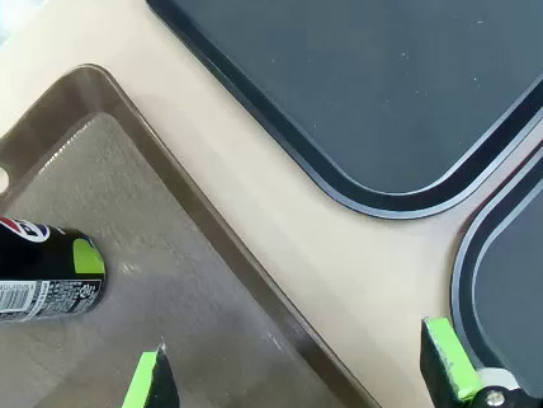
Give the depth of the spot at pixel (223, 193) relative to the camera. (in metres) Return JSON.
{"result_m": 0.26}
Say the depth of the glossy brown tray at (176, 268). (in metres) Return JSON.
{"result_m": 0.25}
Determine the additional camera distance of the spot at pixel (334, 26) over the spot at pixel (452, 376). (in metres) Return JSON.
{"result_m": 0.16}
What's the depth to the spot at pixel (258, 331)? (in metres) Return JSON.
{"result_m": 0.24}
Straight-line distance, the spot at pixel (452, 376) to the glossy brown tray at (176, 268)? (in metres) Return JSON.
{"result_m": 0.18}
